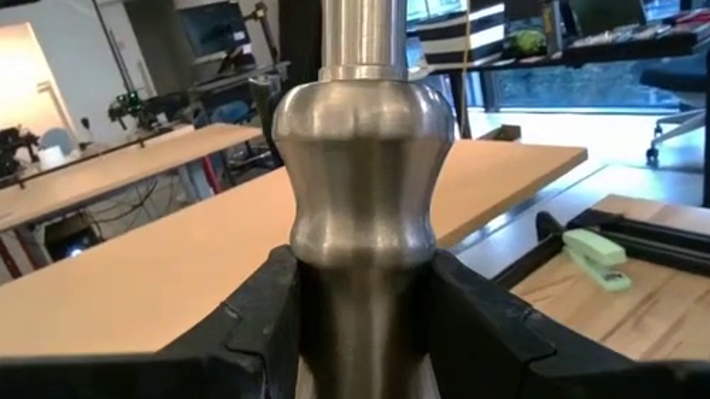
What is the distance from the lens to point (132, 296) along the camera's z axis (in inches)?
32.36

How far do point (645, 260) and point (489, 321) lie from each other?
29.30 inches

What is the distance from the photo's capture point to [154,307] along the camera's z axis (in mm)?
768

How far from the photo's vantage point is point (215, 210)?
117.7 centimetres

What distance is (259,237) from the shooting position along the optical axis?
943mm

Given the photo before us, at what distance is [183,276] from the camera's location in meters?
0.86

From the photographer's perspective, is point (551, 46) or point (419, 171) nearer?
point (419, 171)

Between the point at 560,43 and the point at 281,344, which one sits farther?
the point at 560,43

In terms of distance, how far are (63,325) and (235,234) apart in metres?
0.36

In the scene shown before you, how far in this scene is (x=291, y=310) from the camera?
0.07m

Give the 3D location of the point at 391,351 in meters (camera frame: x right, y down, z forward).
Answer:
(0.006, 0.028, 0.086)

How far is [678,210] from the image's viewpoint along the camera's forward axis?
2.598 ft

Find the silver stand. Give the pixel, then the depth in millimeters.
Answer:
[361, 145], 79 millimeters

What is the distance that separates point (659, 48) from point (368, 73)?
87.31 inches

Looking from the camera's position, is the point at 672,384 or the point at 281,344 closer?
the point at 672,384

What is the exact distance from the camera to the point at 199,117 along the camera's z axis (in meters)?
3.38

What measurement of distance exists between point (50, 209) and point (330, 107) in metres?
2.34

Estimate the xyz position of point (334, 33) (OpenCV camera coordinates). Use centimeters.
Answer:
(-0.4, -3.0, 8.2)
